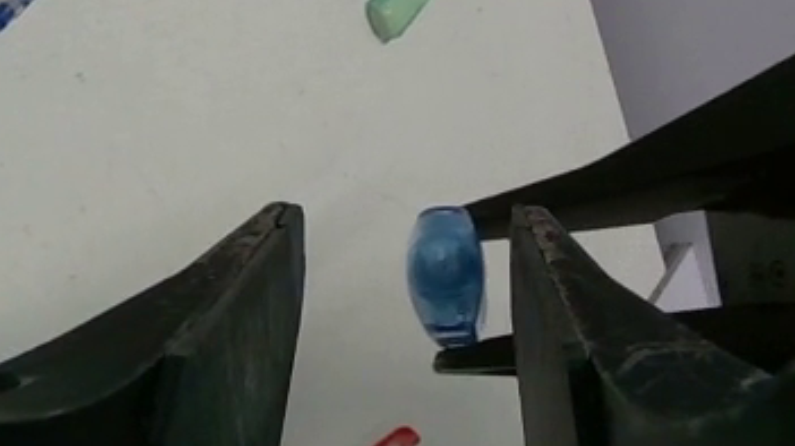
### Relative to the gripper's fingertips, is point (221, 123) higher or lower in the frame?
Higher.

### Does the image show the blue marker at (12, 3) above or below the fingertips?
Above.

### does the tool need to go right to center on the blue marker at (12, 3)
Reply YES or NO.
NO.

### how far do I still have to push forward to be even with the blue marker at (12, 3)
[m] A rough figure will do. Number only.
0.16

